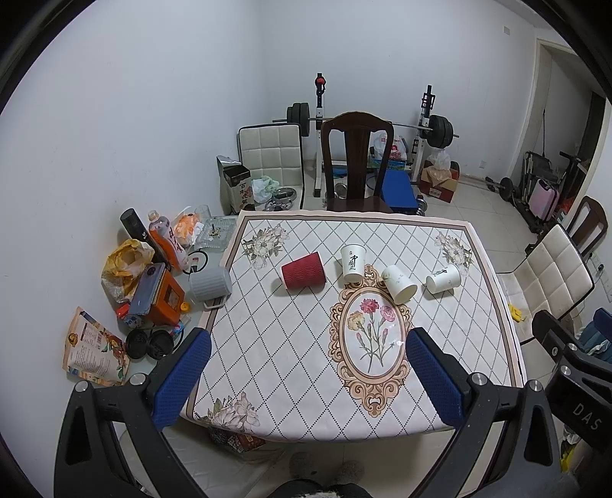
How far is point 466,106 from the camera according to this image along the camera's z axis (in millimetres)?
1652

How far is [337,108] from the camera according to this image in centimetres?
194.4

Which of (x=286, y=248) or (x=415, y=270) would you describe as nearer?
(x=415, y=270)

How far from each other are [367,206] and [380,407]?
1190mm

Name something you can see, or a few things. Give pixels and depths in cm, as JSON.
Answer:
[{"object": "dark wooden chair", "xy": [358, 161], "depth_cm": 125.2}, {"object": "grey mug", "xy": [210, 285], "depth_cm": 56.8}, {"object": "table", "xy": [291, 368], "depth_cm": 49.4}, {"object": "red ribbed cup", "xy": [303, 270], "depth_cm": 58.6}]

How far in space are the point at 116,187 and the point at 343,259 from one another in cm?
69.6

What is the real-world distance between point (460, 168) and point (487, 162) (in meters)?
0.434

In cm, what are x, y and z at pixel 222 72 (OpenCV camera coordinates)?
(-46.9, -104.1, 93.9)

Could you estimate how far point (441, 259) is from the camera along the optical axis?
67.3cm

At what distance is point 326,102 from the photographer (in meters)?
1.903

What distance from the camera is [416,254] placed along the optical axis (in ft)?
2.263

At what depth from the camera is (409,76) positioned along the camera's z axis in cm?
157.2

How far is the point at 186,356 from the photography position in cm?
9.1

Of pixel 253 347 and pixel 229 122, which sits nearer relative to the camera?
pixel 253 347

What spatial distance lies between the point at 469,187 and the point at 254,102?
2.546m

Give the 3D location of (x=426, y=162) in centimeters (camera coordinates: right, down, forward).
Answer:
(121.1, -98.6, 201.8)

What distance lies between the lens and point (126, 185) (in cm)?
53.0

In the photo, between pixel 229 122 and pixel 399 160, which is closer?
pixel 229 122
